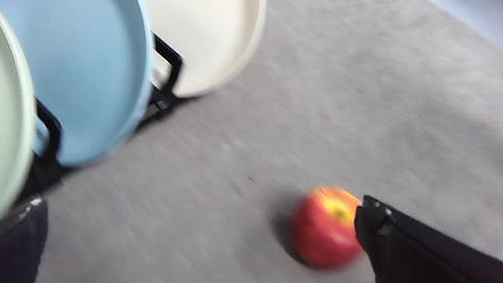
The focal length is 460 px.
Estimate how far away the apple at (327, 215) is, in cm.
42.6
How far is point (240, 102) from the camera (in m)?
0.592
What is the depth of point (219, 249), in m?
0.444
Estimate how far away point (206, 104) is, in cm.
57.4
